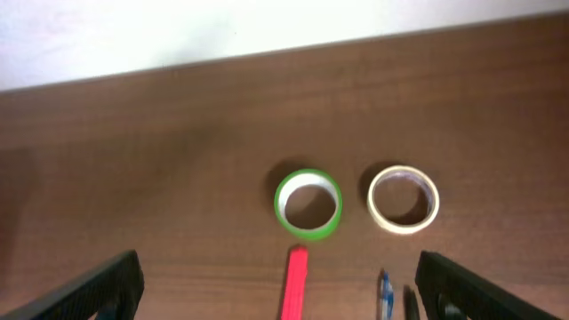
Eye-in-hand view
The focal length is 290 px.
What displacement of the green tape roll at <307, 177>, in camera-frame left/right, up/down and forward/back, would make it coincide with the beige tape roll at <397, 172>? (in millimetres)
Right by 130mm, up by 7mm and forward by 3mm.

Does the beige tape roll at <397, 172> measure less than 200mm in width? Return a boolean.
True

